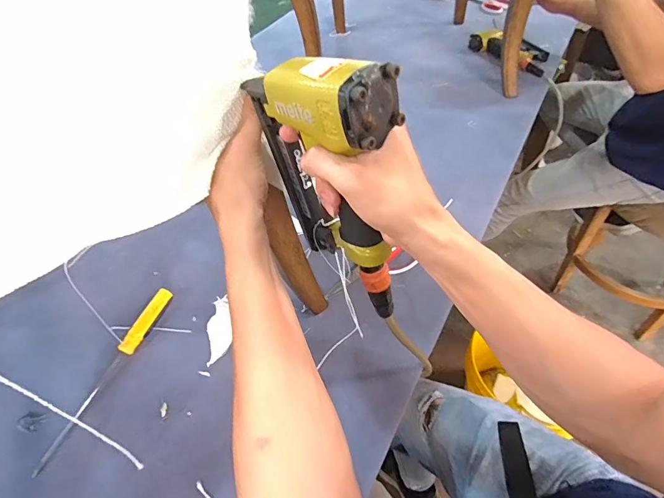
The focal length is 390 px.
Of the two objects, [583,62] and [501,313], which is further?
[583,62]

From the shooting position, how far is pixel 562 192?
1049 mm

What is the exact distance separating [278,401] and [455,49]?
124.1cm

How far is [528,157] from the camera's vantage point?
171.0 cm

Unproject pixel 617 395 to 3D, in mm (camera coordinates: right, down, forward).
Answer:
(201, 103, 273)

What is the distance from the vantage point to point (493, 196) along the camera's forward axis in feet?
2.561

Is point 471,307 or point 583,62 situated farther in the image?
point 583,62

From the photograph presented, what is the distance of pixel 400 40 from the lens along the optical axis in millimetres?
1292

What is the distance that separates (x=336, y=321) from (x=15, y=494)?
0.469 m

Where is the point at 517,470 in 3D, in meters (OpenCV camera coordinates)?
(0.226, 0.270, 0.475)

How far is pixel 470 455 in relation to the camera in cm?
55.3

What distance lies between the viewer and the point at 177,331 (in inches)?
25.02

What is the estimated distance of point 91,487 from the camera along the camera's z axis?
505 millimetres

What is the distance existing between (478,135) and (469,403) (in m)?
0.592

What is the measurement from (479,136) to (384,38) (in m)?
0.630

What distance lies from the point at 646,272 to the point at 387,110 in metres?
1.764

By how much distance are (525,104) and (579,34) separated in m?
0.656

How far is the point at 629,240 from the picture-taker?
5.097 feet

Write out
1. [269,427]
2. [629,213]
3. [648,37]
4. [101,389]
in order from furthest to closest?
[629,213]
[648,37]
[101,389]
[269,427]

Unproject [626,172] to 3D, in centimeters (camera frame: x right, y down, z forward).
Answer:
(72.2, -18.7, 95.1)

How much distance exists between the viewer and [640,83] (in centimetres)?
70.2

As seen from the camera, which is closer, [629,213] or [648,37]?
[648,37]

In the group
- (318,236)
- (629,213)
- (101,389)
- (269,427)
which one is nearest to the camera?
(269,427)
